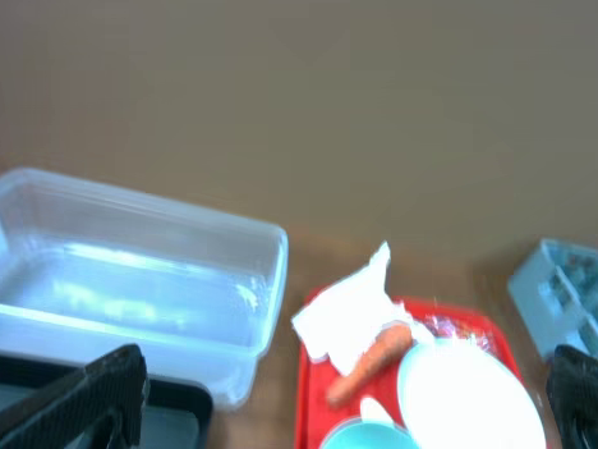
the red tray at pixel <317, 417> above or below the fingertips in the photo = below
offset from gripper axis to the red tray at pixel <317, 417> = 4 cm to the left, then 31 cm down
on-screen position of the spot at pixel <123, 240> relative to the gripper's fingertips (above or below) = above
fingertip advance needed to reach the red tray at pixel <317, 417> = 23 cm
